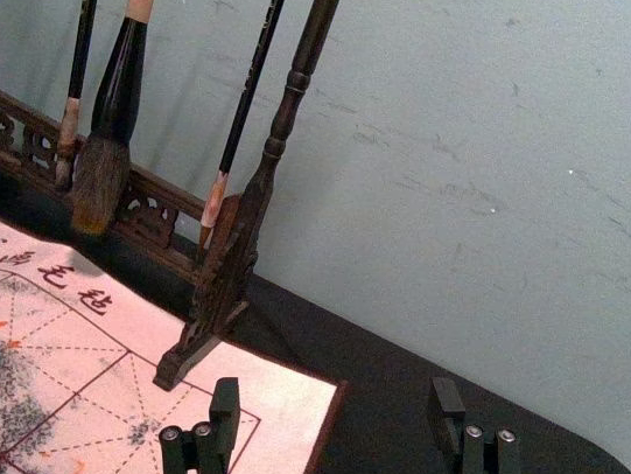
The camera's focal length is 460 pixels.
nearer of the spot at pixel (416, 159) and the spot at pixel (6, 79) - The spot at pixel (416, 159).
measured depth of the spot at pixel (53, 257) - 34.9 cm.
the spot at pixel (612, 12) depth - 31.8 cm.
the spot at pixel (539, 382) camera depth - 40.4 cm.
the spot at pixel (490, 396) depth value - 40.6 cm.
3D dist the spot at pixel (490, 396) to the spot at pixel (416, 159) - 22.0 cm.
